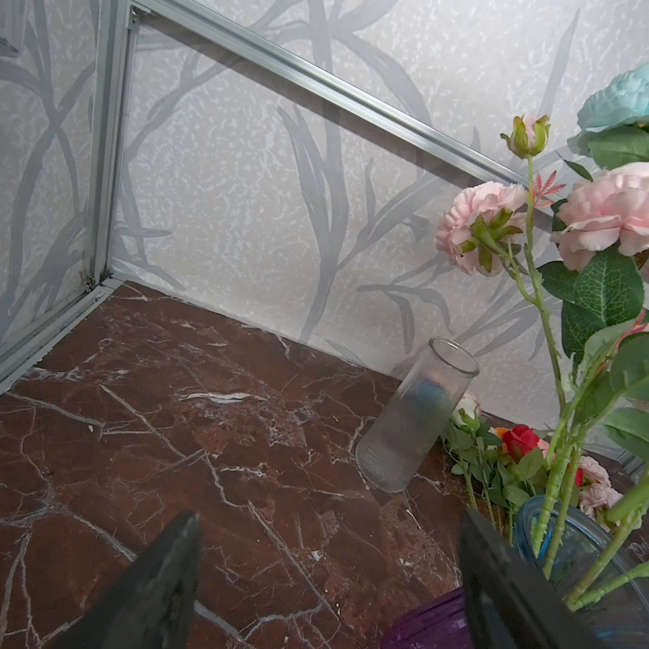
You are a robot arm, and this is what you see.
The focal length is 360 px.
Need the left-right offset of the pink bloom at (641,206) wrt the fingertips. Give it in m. 0.181m to the right
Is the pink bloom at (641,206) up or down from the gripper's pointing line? Up
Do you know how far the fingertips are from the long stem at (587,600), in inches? Roughly 10.1in
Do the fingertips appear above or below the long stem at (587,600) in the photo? Above
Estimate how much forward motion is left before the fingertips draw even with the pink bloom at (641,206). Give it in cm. Roughly 14.9cm
